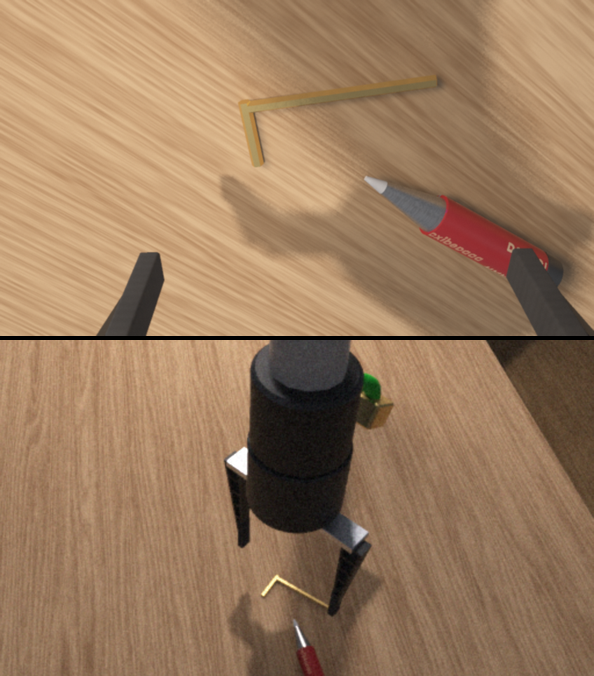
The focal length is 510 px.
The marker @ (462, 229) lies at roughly 201 mm from the camera.
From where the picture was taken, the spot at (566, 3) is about 175 mm away.
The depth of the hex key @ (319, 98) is 188 mm.
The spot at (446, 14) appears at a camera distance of 177 mm.
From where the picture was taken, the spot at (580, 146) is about 202 mm away.
